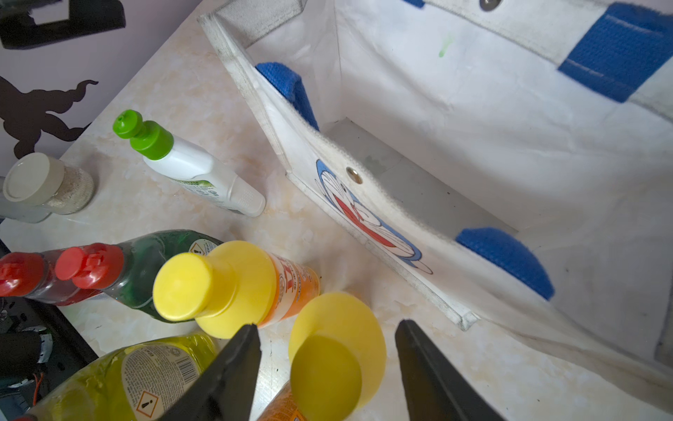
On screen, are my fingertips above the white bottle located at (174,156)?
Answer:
No.
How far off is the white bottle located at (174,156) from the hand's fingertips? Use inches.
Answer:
Around 8.8 inches, I'd say.
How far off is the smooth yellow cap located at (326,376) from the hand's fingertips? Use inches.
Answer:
Around 0.5 inches, I'd say.
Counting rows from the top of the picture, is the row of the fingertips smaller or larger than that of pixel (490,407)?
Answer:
The row number is smaller for the fingertips.
